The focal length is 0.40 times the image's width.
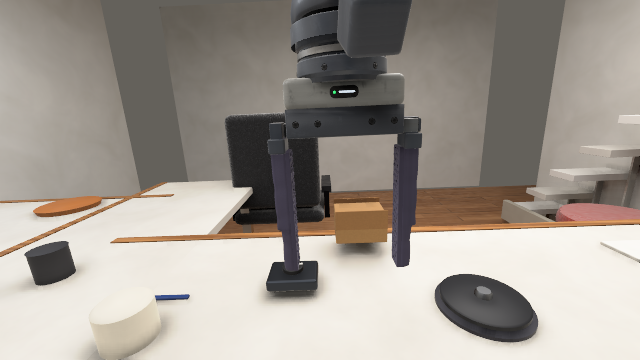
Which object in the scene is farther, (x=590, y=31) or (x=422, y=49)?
(x=422, y=49)

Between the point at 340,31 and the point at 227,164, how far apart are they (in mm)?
4270

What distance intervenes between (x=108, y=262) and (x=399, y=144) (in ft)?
3.445

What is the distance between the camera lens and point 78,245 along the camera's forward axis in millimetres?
1006

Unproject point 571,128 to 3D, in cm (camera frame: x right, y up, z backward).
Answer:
(235.7, 48.3, -250.2)

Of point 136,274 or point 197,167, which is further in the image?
point 197,167

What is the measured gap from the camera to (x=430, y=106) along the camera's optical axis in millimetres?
3898

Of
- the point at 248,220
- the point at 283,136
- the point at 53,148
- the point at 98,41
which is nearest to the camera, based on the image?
the point at 283,136

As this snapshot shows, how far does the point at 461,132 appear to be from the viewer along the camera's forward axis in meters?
3.984

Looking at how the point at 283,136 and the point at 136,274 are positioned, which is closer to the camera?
the point at 283,136

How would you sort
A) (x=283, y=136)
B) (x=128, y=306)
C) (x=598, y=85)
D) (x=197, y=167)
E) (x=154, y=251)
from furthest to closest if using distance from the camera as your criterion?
(x=197, y=167), (x=598, y=85), (x=154, y=251), (x=128, y=306), (x=283, y=136)

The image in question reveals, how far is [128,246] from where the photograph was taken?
0.980 meters

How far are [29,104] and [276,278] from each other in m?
2.432

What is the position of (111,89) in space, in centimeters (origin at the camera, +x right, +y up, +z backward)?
(-206.1, 89.5, -263.8)

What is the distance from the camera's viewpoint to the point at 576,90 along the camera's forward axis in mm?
2438

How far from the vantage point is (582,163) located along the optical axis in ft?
7.903

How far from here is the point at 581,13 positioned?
7.754 feet

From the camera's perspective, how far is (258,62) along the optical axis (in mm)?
3774

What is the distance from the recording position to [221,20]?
3649 mm

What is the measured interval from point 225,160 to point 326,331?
153.57 inches

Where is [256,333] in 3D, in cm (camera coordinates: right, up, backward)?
(-13.4, -32.3, -56.2)

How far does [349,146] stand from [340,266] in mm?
3367

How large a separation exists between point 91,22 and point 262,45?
1.868 metres
